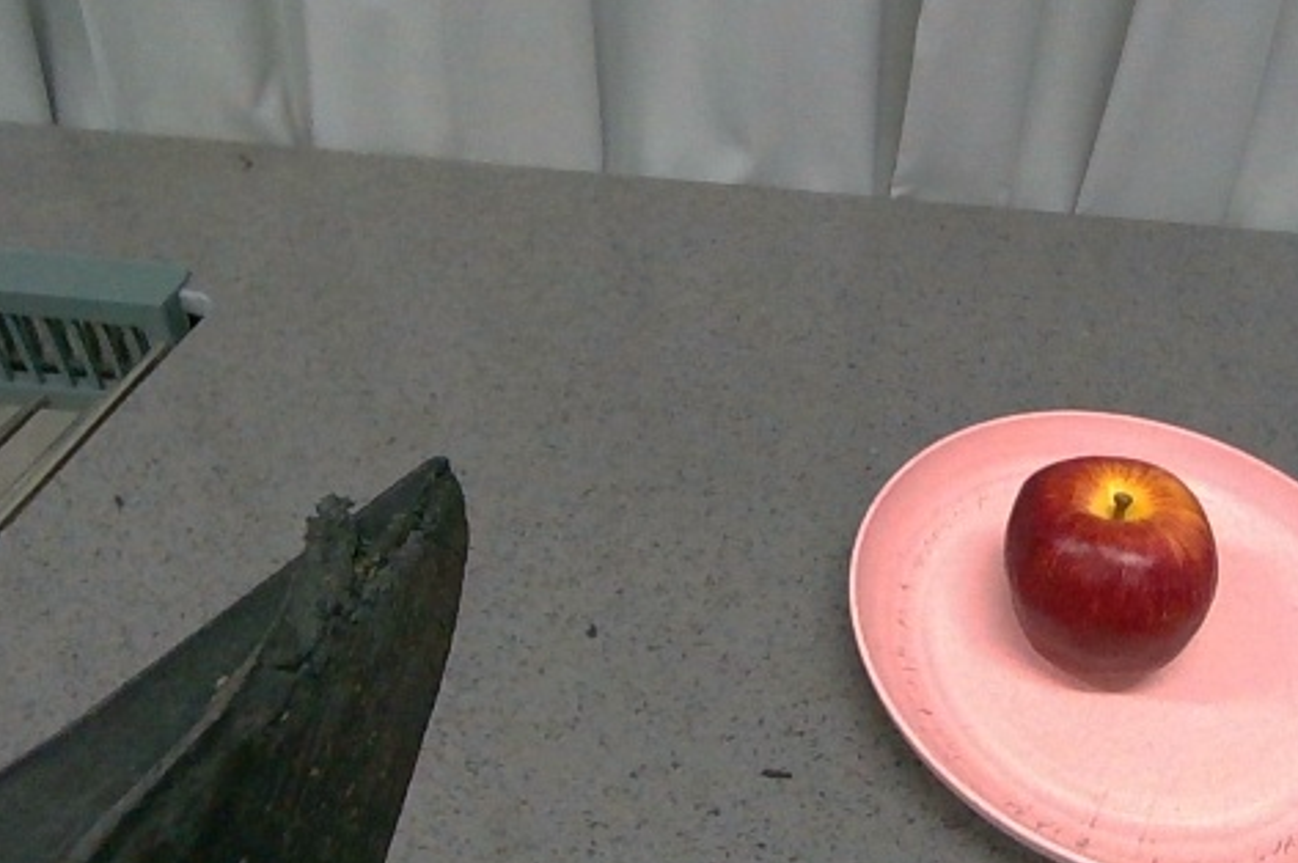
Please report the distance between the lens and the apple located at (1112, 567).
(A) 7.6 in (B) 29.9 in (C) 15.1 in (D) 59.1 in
C
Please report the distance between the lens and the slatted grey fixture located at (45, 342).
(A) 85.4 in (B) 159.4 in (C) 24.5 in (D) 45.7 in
C
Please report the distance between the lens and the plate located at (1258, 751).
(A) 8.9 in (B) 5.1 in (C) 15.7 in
C
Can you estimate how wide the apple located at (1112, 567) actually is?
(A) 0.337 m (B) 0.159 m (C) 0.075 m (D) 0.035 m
C
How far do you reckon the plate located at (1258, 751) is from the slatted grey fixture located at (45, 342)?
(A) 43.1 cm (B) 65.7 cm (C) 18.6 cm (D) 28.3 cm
B
